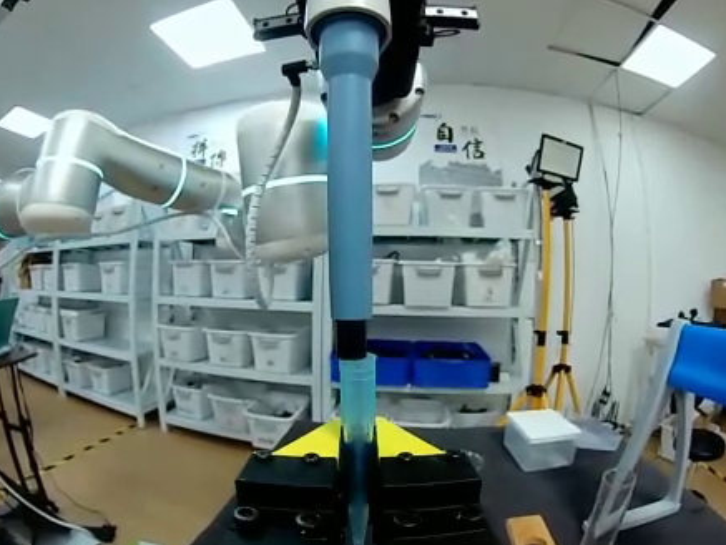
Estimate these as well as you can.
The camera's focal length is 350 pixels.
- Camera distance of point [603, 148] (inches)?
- 86.9 inches from the camera.
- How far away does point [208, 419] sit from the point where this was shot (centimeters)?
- Close to 204.5 centimeters.
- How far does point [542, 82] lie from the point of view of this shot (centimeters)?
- The depth is 215.5 centimeters.
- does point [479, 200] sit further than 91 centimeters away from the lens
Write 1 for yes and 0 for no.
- 1
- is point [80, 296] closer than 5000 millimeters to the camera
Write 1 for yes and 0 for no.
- 1
